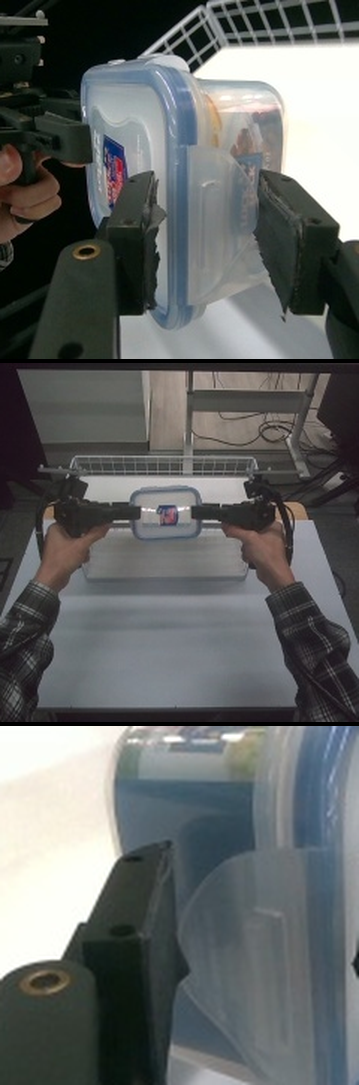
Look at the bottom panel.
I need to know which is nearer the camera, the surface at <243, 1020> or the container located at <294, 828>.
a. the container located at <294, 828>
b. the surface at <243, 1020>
a. the container located at <294, 828>

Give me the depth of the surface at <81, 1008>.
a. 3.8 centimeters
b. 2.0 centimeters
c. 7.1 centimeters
c. 7.1 centimeters

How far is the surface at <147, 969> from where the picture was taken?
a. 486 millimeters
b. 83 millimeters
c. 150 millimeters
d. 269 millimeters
b. 83 millimeters

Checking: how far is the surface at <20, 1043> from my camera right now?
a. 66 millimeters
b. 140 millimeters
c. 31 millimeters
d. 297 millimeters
a. 66 millimeters

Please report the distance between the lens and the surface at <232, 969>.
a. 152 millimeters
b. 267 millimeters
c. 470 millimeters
a. 152 millimeters

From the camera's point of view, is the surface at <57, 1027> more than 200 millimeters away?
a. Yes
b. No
b. No

